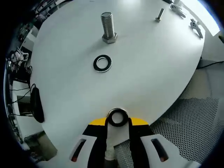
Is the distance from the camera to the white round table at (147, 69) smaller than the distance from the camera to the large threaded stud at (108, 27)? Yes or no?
no
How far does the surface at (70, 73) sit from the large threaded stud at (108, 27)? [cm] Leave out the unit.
12.1
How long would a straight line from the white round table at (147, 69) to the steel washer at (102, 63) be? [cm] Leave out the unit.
8.9
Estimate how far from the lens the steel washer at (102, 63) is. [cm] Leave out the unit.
13.8
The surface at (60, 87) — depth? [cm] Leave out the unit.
13.6
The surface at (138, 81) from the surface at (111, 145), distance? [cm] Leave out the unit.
14.7
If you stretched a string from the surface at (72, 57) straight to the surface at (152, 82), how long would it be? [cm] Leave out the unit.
18.2
